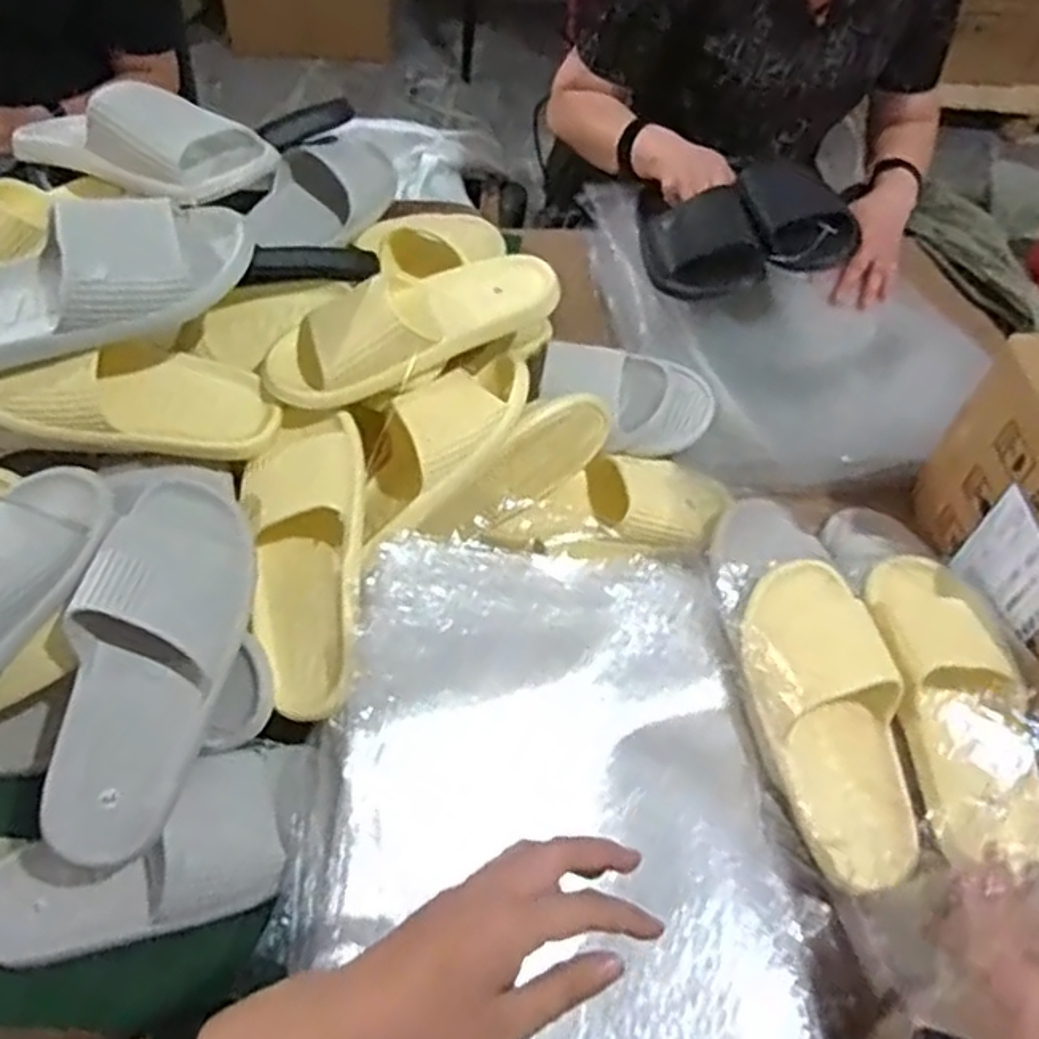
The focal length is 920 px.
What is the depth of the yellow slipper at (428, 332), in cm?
80.6
